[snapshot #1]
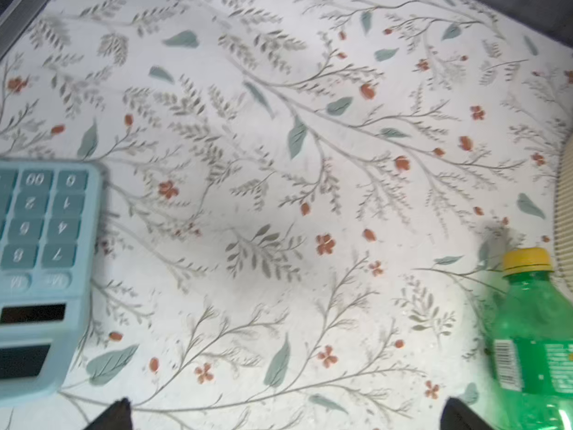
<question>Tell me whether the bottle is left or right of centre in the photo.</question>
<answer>Right.</answer>
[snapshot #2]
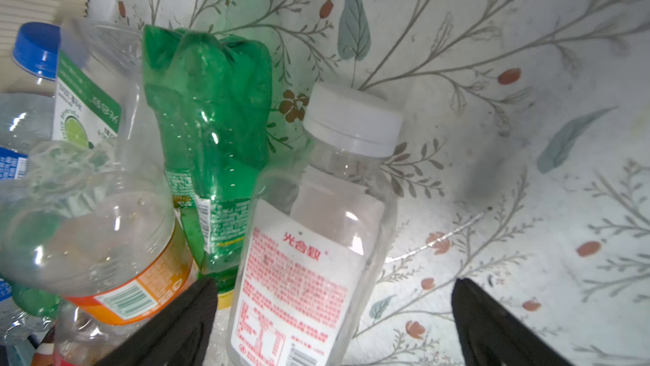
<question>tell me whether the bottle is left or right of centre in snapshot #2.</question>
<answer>Left.</answer>
